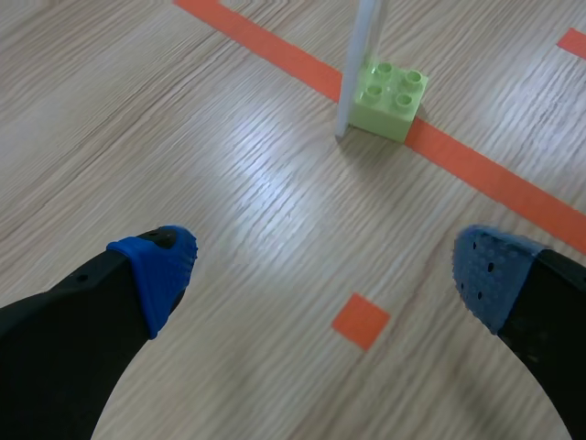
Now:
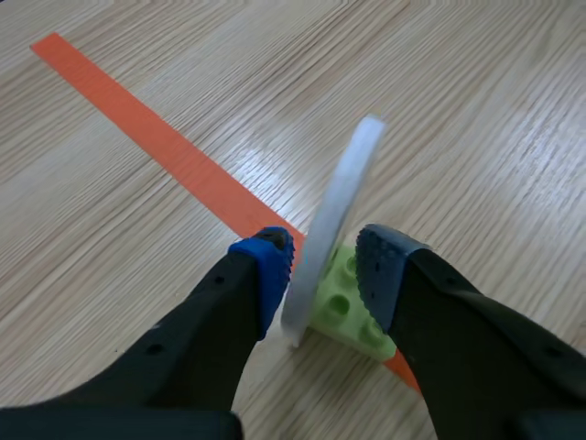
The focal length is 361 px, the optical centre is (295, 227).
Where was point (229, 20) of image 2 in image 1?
out of view
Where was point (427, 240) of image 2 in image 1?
[432, 70]
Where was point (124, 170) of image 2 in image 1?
[195, 38]
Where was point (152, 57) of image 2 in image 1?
out of view
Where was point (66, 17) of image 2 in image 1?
out of view
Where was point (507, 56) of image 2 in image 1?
out of view
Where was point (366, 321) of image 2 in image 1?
[394, 101]
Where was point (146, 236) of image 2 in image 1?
[220, 79]
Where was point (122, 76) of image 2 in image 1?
out of view
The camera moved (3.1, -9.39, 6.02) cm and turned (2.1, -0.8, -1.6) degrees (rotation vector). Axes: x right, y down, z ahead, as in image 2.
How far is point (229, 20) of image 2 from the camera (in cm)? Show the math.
Match in image 1: out of view, so can't triangulate
Depth by eye ≈ 23.9 cm
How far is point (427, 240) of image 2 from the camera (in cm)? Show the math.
Match in image 1: (432, 70)
Lens distortion: small
Without the rotation = (432, 70) rotated by (-2.1, 0.8, 1.6) degrees = (440, 89)
Disparity in y = 89 - 240 = -151 px
Pixels from centre = 89 - 227 = -138 px
Depth = (focal length × move down - pixels from centre × move ahead) / disparity = (361 × (-9.39) - (-138) × 6.02) / (-151) = (-3389.79 - (-830.76)) / (-151) = -2559.03 / (-151) = 16.9 cm
